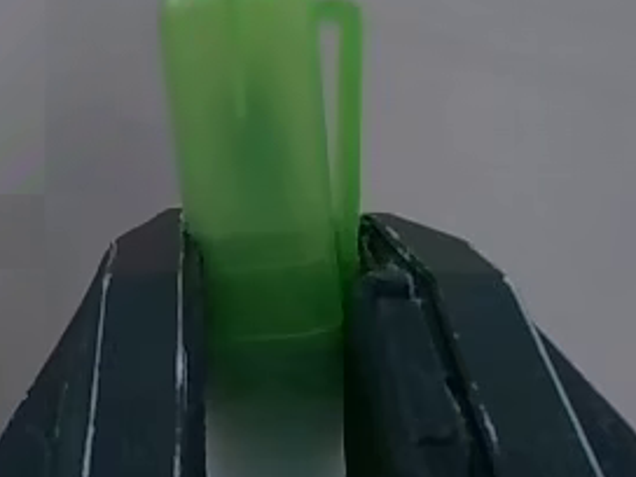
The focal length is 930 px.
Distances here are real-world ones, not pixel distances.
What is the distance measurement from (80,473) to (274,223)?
31mm

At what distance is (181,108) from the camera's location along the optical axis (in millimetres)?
82

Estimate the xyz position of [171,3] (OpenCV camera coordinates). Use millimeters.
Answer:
(-13, -21, 80)

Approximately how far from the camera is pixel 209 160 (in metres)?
0.082

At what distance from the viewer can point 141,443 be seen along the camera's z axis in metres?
0.062

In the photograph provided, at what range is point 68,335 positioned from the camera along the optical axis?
7.0 cm

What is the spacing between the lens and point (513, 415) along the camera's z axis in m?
0.066

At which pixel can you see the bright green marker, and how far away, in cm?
[258,143], 8.2 cm

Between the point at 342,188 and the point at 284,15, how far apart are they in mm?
17

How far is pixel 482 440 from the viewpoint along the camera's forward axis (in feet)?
0.211

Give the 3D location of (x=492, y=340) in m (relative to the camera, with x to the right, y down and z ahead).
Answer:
(0.012, 0.007, 0.071)

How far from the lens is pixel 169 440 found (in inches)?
2.44

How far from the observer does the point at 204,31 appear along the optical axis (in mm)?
80
